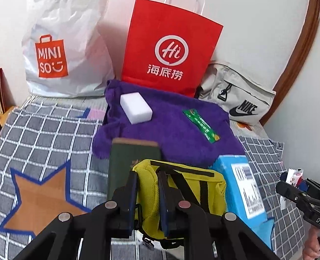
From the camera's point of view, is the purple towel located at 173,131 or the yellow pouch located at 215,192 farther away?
The purple towel
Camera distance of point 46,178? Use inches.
7.6 in
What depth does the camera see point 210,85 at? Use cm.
45.5 cm
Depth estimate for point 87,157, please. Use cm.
24.9 cm
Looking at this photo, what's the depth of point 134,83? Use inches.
16.1 in
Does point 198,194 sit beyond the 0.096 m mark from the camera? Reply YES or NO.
YES
